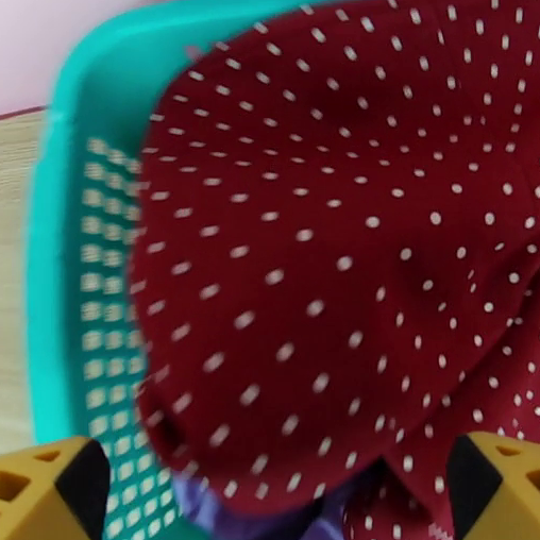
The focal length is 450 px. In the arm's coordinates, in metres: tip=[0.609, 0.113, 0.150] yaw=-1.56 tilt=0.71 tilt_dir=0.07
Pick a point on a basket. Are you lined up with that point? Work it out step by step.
Basket: pixel (85, 357)
Spot straight below the gripper: (282, 447)
Gap right in the image ~ -0.069 m
Gap up in the image ~ 0.023 m
Image right, in the arm's axes = (cos(yaw), sin(yaw)) = (cos(-1.56), sin(-1.56)) = (0.011, -1.000)
Image up, in the arm's axes = (-sin(yaw), cos(yaw)) = (1.000, 0.011)
Move = gap right * image right + gap up * image up = -0.069 * (0.011, -1.000) + 0.023 * (1.000, 0.011) = (0.022, 0.069) m
Goal = tip + move = (0.609, 0.113) + (0.022, 0.069) = (0.631, 0.182) m
Distance to move = sqrt(0.022**2 + 0.069**2) = 0.072 m
Lined up (within 0.02 m)? 0.072 >= 0.02, so no
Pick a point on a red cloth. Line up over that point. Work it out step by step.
Red cloth: pixel (374, 274)
Spot straight below the gripper: (282, 447)
Gap right in the image ~ 0.025 m
Gap up in the image ~ 0.047 m
Image right, in the arm's axes = (cos(yaw), sin(yaw)) = (cos(-1.56), sin(-1.56)) = (0.011, -1.000)
Image up, in the arm's axes = (-sin(yaw), cos(yaw)) = (1.000, 0.011)
Move = gap right * image right + gap up * image up = 0.025 * (0.011, -1.000) + 0.047 * (1.000, 0.011) = (0.047, -0.024) m
Goal = tip + move = (0.609, 0.113) + (0.047, -0.024) = (0.656, 0.089) m
Distance to move = sqrt(0.047**2 + (-0.024)**2) = 0.053 m
Lined up before moving (within 0.02 m)? 0.053 >= 0.02, so no
